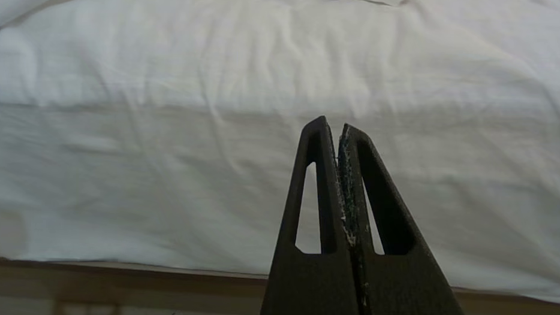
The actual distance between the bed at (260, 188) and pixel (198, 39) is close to 0.146 metres.
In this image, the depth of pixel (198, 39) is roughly 0.353 metres.
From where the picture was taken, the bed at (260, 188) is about 0.365 metres away.
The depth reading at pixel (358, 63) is 0.319 metres.
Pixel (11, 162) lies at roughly 0.412 metres from the camera.
